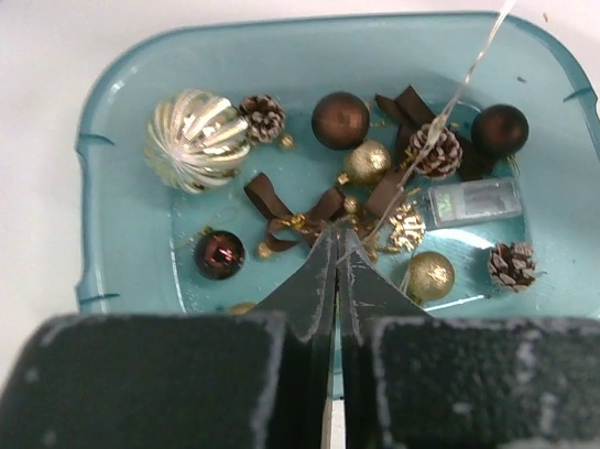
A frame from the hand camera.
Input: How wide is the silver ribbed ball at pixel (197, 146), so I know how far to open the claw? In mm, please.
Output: about 68 mm
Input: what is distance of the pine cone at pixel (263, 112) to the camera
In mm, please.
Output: about 343 mm
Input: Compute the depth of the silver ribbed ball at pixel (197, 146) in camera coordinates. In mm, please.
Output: about 291 mm
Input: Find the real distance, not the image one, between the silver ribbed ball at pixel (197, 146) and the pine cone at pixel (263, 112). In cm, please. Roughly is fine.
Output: about 7 cm
